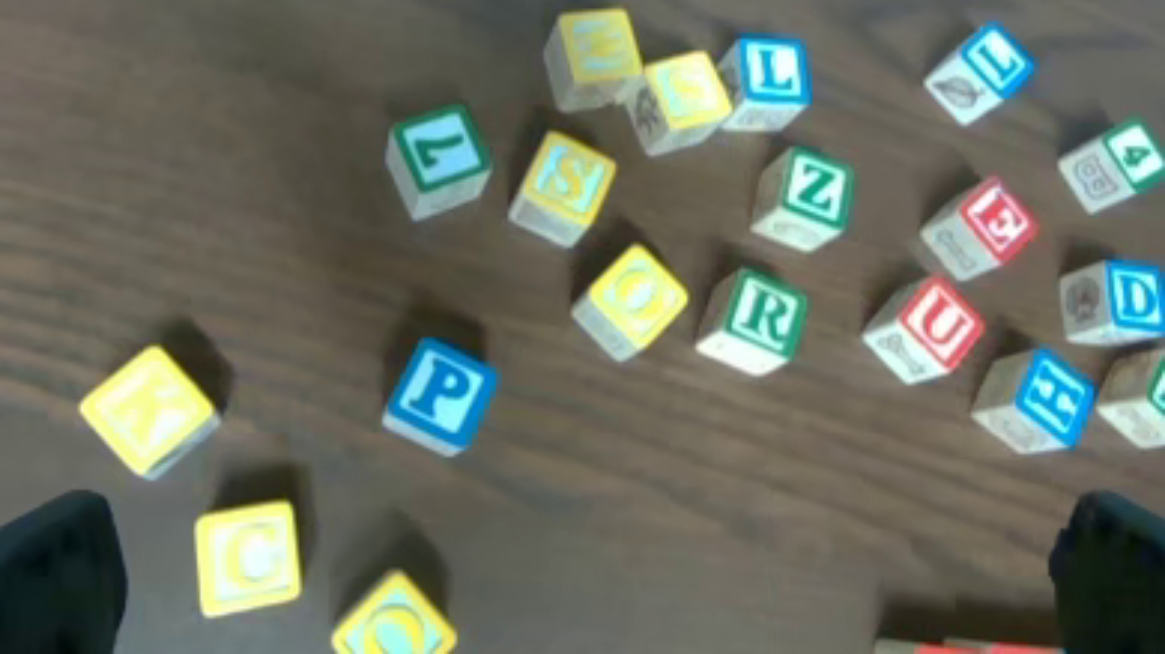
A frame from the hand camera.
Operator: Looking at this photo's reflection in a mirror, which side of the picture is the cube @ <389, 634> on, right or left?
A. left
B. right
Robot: B.
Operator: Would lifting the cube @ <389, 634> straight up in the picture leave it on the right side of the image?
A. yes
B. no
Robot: B.
